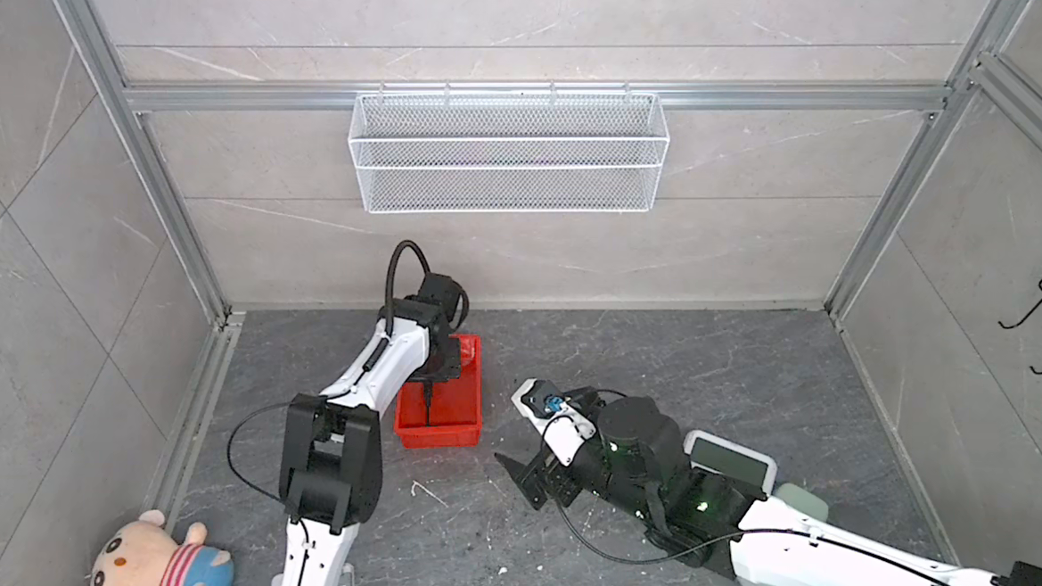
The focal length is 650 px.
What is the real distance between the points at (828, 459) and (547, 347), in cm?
49.3
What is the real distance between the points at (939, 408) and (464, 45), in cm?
89.3
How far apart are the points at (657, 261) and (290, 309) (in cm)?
69.4
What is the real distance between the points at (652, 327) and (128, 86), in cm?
92.1
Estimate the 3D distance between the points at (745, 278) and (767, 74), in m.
0.403
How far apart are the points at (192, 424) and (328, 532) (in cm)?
55.6
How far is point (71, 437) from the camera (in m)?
0.855
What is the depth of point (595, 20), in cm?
87.1
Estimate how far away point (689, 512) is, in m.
0.582
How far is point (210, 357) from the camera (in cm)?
122.0
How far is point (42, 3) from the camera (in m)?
0.815
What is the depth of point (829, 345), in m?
1.184
